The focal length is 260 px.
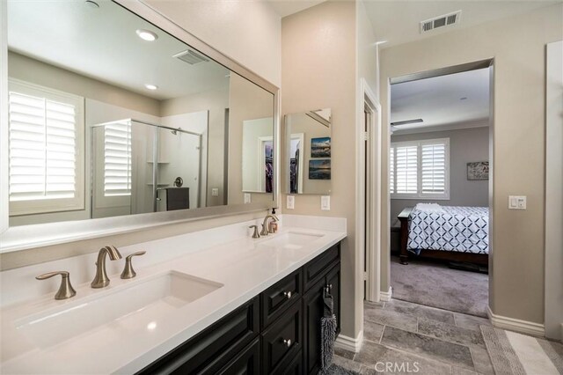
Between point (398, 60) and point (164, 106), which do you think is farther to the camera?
point (398, 60)

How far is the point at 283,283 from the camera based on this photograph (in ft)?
4.17

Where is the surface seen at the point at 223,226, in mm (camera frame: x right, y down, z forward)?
(-392, 266, 1739)

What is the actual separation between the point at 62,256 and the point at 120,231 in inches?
8.2

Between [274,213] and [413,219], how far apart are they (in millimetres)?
3155

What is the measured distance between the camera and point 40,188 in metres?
0.91

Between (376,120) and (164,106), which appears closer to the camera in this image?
(164,106)

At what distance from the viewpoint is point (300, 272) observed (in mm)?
1437

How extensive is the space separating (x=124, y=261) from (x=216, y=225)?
2.05 feet

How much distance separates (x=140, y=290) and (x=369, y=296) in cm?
260

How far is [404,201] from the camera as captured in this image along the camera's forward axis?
6910 millimetres

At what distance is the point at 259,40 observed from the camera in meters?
2.04

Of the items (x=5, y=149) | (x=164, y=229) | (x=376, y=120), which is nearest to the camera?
(x=5, y=149)

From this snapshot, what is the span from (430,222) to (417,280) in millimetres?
1144

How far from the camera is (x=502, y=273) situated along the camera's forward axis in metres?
2.37

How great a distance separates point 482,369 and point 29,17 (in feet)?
10.4

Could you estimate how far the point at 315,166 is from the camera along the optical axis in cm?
218

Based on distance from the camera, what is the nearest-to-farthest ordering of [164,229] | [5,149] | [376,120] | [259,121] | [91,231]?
[5,149] → [91,231] → [164,229] → [259,121] → [376,120]

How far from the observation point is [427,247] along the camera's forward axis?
4219mm

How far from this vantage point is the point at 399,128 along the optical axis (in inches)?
255

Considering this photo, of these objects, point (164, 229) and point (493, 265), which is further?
point (493, 265)

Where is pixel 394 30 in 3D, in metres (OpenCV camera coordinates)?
(1.15, -1.60, 2.61)

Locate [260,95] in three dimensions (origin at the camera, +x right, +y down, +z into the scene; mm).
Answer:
(-171, -758, 2109)
